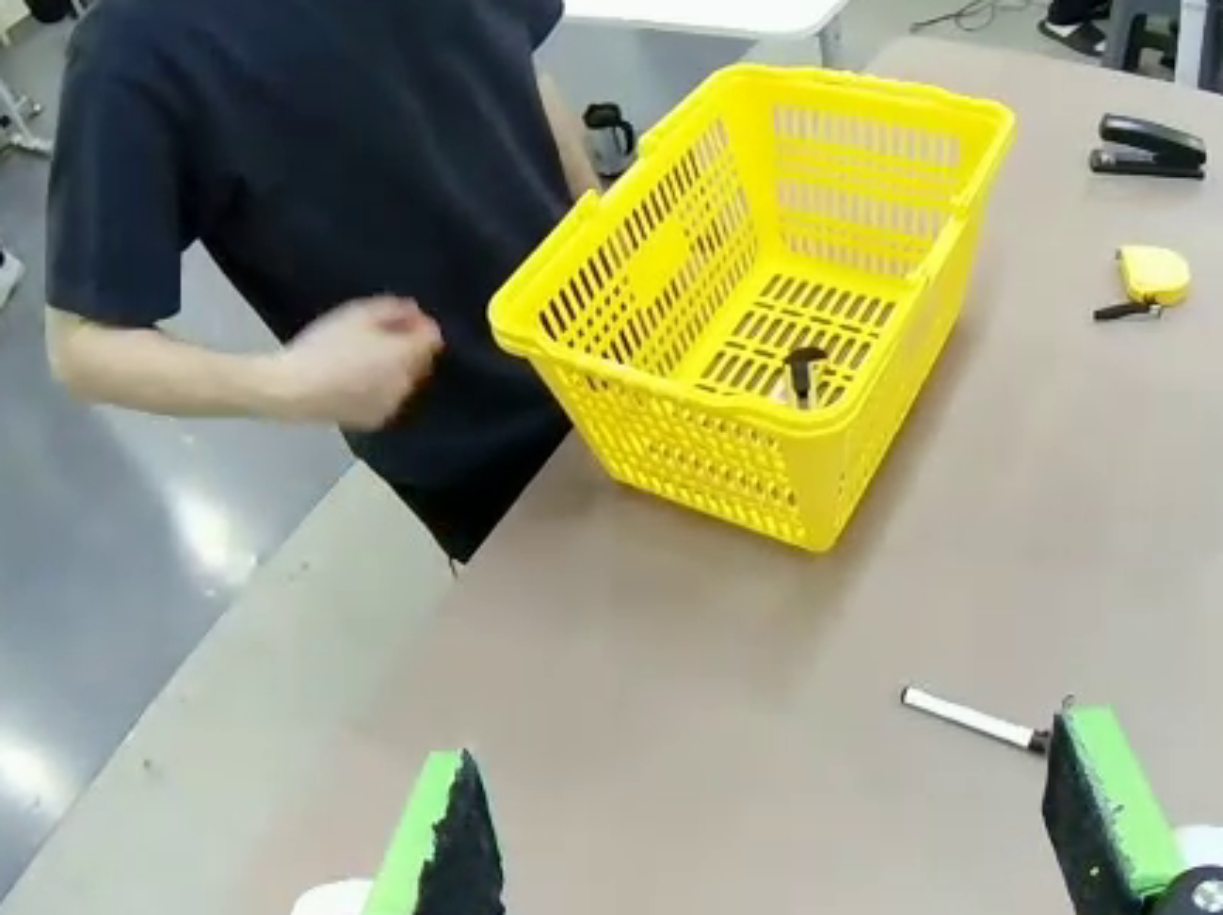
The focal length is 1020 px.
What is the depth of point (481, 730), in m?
0.673
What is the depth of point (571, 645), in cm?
70.7
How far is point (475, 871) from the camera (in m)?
0.128
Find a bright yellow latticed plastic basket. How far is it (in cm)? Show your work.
Location: (797, 213)
Edge pixels: (635, 488), (842, 73)
Size in the image = √((842 - 635)² + (488 - 73)²) = 464 px
Physical size ≈ 36.7 cm
Depth = focal length · physical size / size in the image = 1020 · 36.7 / 464 = 80.7 cm
